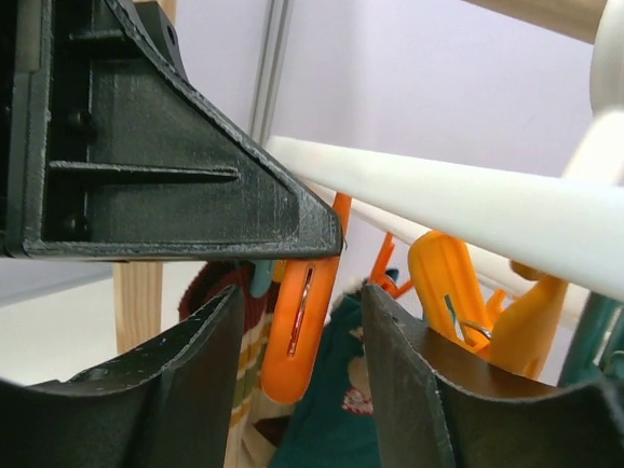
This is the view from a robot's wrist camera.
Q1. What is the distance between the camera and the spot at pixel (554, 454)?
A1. 4 centimetres

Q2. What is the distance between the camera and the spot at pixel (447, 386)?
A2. 7 centimetres

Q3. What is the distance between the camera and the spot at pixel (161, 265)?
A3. 44 centimetres

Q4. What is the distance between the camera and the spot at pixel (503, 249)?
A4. 9 centimetres

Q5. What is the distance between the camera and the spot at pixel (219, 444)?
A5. 11 centimetres

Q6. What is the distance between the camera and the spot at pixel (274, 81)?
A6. 73 centimetres

